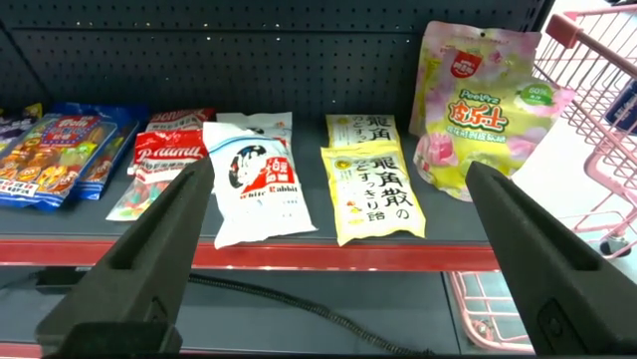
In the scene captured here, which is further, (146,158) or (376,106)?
(376,106)

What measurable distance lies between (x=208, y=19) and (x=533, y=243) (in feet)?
1.856

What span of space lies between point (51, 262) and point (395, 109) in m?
0.616

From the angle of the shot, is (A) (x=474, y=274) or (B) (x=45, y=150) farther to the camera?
(A) (x=474, y=274)

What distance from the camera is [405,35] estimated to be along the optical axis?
526mm

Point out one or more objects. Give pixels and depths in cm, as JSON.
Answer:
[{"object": "snack bags", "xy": [373, 189], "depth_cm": 49.0}]

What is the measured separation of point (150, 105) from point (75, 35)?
15.4 centimetres

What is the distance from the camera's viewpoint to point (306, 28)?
524mm

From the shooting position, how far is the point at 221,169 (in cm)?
48.1

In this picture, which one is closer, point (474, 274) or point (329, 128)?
point (329, 128)

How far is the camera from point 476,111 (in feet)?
1.435

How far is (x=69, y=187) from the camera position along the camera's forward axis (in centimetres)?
48.5

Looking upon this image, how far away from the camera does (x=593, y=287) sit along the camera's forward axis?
0.073m

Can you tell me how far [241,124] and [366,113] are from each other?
9.42 inches

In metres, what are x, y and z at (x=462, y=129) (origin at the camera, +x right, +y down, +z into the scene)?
(0.202, -0.080, 0.455)

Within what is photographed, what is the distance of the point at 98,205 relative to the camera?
0.495m

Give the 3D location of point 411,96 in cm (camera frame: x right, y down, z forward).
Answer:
(17.5, -16.8, 60.8)

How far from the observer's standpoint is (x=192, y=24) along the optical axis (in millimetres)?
525
